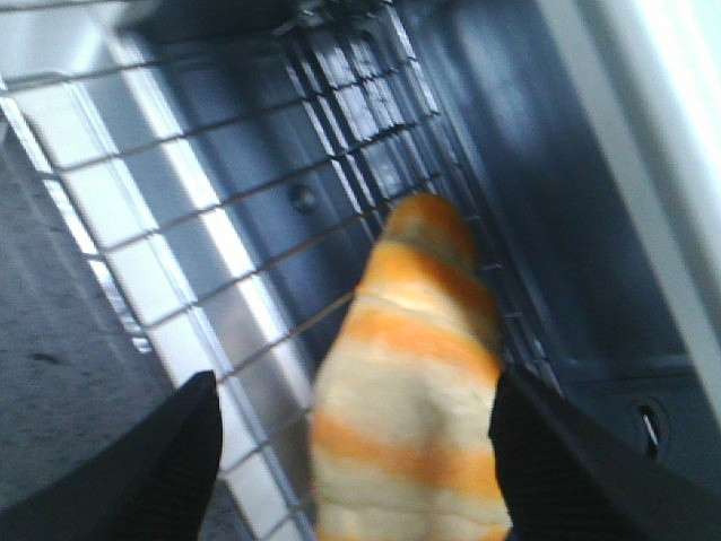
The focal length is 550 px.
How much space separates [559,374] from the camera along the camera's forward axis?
12.83 inches

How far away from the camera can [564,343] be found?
32.0cm

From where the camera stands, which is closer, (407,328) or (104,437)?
(407,328)

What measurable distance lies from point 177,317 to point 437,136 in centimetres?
17.5

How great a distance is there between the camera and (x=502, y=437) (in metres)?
0.111

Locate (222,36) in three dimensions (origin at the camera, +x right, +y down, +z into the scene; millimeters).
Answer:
(-59, -99, 234)

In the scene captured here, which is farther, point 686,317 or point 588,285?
point 588,285

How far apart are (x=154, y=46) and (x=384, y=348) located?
0.470 feet

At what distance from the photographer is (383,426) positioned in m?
0.157

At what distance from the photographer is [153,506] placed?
7.8cm

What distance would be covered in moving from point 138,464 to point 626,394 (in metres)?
0.278

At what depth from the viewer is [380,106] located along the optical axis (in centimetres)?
28.6

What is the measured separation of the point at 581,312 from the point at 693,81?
9.41 inches

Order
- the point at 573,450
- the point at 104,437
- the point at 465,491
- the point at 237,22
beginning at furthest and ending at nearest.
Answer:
1. the point at 237,22
2. the point at 104,437
3. the point at 465,491
4. the point at 573,450

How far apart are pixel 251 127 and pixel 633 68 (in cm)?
17.6

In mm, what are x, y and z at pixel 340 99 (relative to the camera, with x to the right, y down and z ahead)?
(-10, -84, 271)

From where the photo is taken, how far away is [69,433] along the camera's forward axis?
20.1cm

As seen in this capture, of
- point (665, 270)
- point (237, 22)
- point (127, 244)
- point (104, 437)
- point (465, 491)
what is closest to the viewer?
point (665, 270)

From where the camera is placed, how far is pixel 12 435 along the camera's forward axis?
0.190 metres

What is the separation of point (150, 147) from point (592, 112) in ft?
0.497

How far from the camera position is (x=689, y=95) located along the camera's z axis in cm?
8.3

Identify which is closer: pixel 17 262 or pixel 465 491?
pixel 465 491

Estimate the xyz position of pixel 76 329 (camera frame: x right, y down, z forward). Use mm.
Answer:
(-105, 22, 207)
